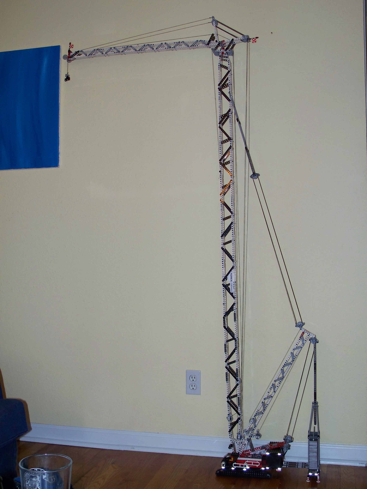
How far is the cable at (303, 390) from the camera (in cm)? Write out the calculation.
Endpoints: (313, 352), (292, 435)
Actual size ≈ 34.8 cm
Size in pixels = √((313 − 292)² + (435 − 352)²) = 86 px
Focal length ≈ 610 px
Depth = focal length × actual size ÷ size in pixels = 610 × 34.8 ÷ 86 = 246.8 cm
